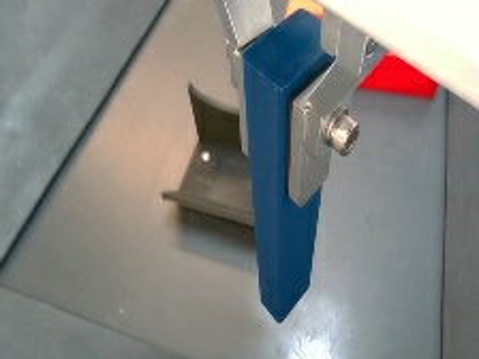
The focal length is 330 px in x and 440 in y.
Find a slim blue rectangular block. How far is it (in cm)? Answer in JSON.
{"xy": [289, 56], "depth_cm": 12.1}
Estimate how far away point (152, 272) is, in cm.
38.9
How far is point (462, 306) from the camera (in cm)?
33.3
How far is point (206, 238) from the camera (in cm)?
40.6
